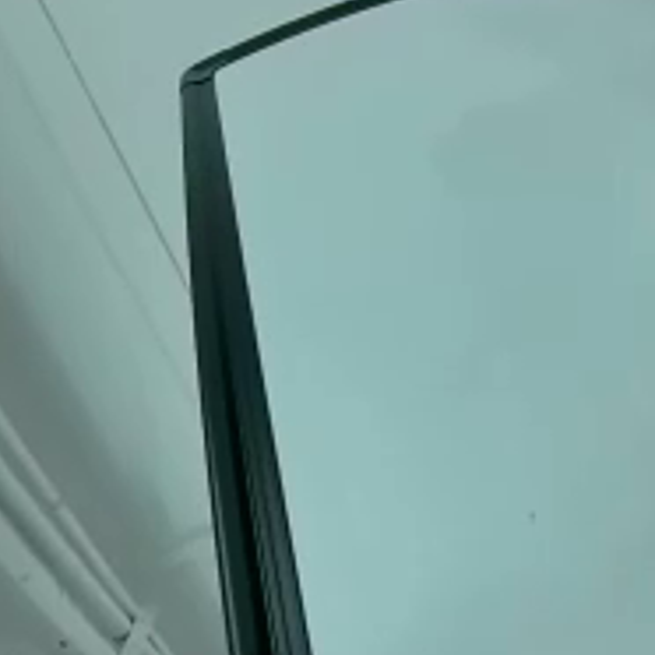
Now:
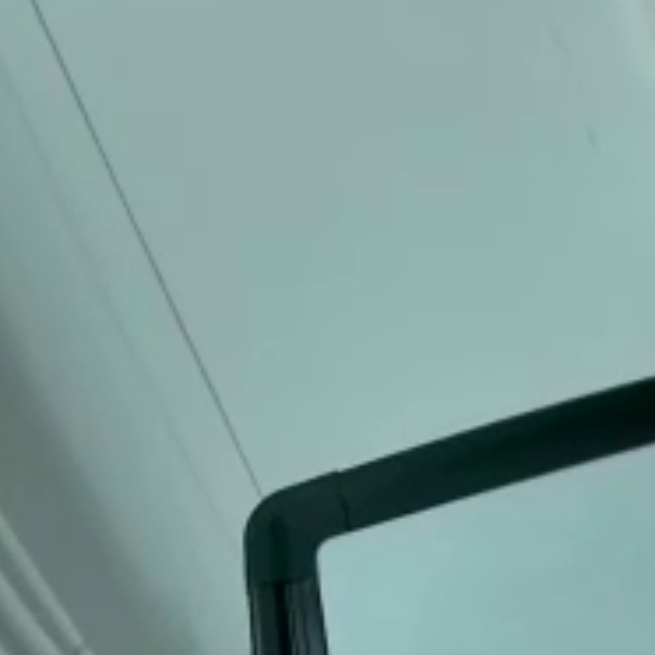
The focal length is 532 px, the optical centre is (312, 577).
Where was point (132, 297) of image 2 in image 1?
[92, 171]
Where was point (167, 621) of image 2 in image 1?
[138, 488]
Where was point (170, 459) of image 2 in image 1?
[133, 323]
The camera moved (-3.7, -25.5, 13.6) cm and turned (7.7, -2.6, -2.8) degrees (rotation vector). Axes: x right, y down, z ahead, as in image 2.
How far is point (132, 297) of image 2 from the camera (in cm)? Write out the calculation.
In image 1: (92, 171)
Lens distortion: too large to triangulate
Depth ≈ 120.9 cm
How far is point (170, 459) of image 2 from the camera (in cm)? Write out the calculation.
In image 1: (133, 323)
Lens distortion: too large to triangulate
Depth ≈ 148.3 cm
